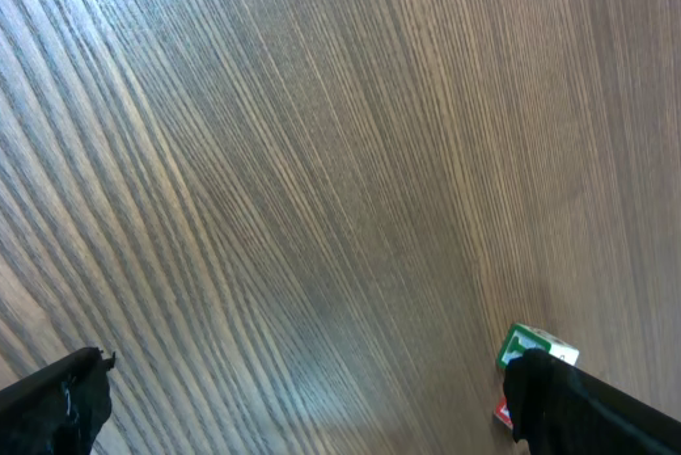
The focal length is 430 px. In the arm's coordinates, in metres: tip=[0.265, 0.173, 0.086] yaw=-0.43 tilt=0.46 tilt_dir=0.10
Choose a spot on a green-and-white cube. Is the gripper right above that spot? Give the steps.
Green-and-white cube: pixel (527, 337)
Going straight down, the gripper lands at: (222, 248)
Error right in the picture ≈ 0.186 m
Error up in the picture ≈ -0.077 m
Picture right, in the arm's axes = (cos(yaw), sin(yaw)) = (cos(-0.43), sin(-0.43)) = (0.909, -0.417)
Picture up, in the arm's axes = (-sin(yaw), cos(yaw)) = (0.417, 0.909)
Move = error right * picture right + error up * picture up = 0.186 * (0.909, -0.417) + (-0.077) * (0.417, 0.909) = (0.137, -0.148) m
New position = tip + move = (0.265, 0.173) + (0.137, -0.148) = (0.402, 0.025) m
Distance to move = sqrt(0.137^2 + (-0.148)^2) = 0.202 m
Lined up (within 0.02 m)? 0.202 >= 0.02, so no
